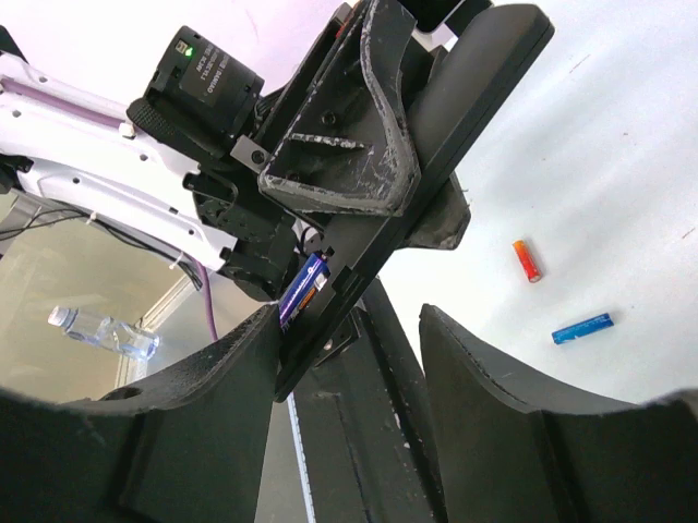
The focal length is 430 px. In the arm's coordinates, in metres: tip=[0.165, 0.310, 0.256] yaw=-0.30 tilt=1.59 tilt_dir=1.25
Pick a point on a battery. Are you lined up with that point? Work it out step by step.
Battery: at (311, 278)
Spot straight below the gripper: (350, 312)
Gap right in the image ≈ -0.005 m
Gap up in the image ≈ 0.009 m
Image right, in the arm's axes = (cos(yaw), sin(yaw)) = (cos(-0.30), sin(-0.30)) = (0.955, -0.296)
Image up, in the arm's axes = (-sin(yaw), cos(yaw)) = (0.296, 0.955)
Move = gap right × image right + gap up × image up = -0.005 × (0.955, -0.296) + 0.009 × (0.296, 0.955) = (-0.002, 0.010) m
New position = tip + move = (0.165, 0.310) + (-0.002, 0.010) = (0.163, 0.320) m
Distance to move = √((-0.002)² + 0.010²) = 0.010 m
Lined up (within 0.02 m)? 0.010 < 0.02, so yes
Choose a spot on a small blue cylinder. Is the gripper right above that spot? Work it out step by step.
Small blue cylinder: at (594, 324)
Spot straight below the gripper: (350, 312)
Gap right in the image ≈ 0.048 m
Gap up in the image ≈ 0.086 m (as if seen from straight overhead; perspective puts the point's pixel below the landing spot)
Image right, in the arm's axes = (cos(yaw), sin(yaw)) = (cos(-0.30), sin(-0.30)) = (0.955, -0.296)
Image up, in the arm's axes = (-sin(yaw), cos(yaw)) = (0.296, 0.955)
Move = gap right × image right + gap up × image up = 0.048 × (0.955, -0.296) + 0.086 × (0.296, 0.955) = (0.071, 0.068) m
New position = tip + move = (0.165, 0.310) + (0.071, 0.068) = (0.236, 0.378) m
Distance to move = √(0.071² + 0.068²) = 0.098 m
Lined up (within 0.02 m)? 0.098 ≥ 0.02, so no
